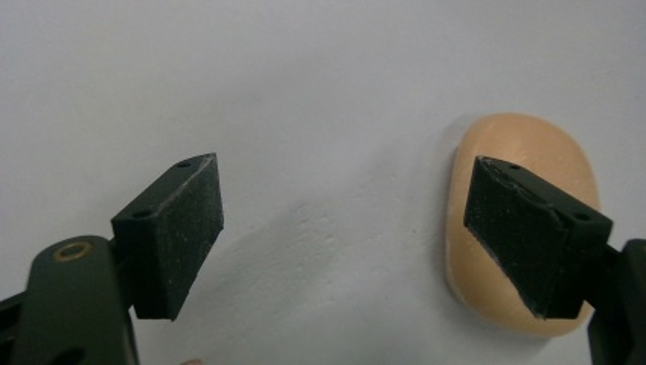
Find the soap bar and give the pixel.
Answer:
(503, 152)

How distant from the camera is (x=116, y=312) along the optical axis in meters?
0.05

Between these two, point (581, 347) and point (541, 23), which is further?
point (541, 23)

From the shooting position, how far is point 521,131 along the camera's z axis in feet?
0.46

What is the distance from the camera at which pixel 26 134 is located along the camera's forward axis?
139 millimetres

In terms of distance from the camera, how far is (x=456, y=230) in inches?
4.99

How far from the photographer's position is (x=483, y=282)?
0.11 metres

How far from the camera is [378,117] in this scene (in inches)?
6.31

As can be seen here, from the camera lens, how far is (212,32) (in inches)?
6.72

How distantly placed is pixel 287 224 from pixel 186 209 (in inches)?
2.27

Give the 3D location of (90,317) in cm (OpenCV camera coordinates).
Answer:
(-3.7, 2.2, 5.3)

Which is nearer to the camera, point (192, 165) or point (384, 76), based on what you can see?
point (192, 165)

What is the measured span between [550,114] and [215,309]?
0.19 meters

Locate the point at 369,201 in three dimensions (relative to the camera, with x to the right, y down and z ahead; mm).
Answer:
(21, 8, 143)

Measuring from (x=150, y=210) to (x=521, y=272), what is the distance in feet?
0.28

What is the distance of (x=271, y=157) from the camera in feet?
0.48

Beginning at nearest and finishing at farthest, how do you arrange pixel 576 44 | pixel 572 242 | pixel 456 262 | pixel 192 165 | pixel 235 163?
pixel 572 242, pixel 192 165, pixel 456 262, pixel 235 163, pixel 576 44

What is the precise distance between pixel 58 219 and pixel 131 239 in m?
0.09
